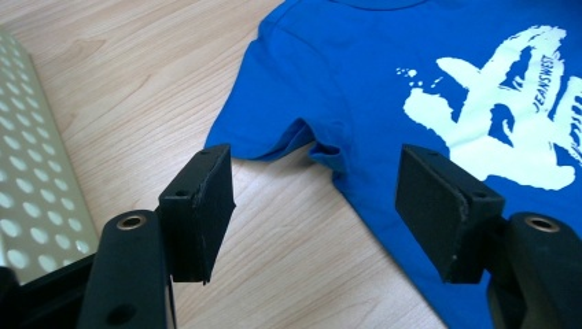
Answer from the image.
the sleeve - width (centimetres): 9.5
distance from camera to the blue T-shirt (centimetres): 22.2
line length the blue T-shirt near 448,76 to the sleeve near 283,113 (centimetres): 12.7
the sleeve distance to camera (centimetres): 21.9
